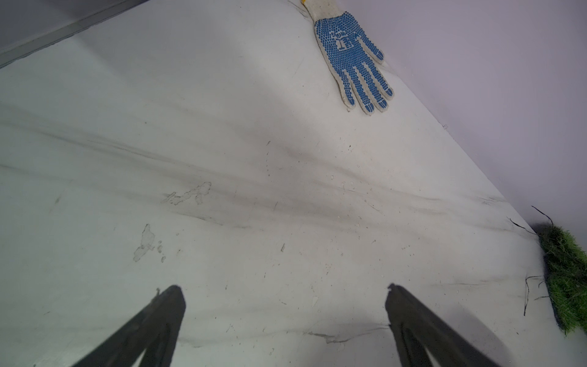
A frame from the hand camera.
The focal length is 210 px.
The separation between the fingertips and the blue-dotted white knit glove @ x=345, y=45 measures 39.3 cm.
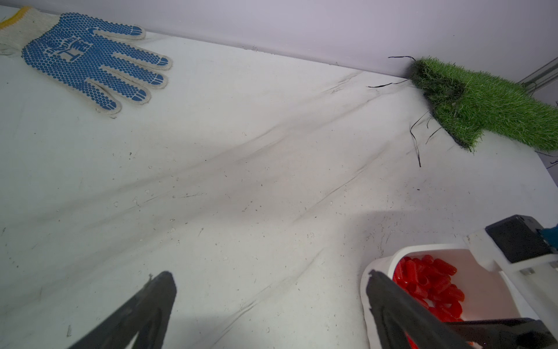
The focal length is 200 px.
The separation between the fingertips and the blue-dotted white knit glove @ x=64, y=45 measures 42.1 cm.
